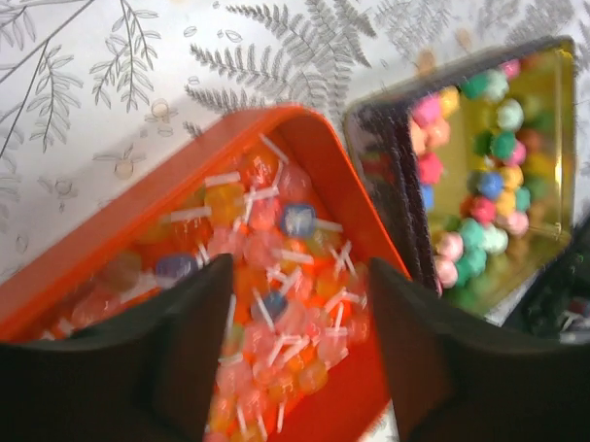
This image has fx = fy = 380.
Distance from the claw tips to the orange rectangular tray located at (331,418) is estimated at 148 millimeters.
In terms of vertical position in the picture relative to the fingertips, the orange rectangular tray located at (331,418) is further down.
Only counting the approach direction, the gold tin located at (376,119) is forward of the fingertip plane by 99 millimeters.
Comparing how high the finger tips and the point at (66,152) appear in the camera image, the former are lower.
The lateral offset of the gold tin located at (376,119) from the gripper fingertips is 42 millimeters right.
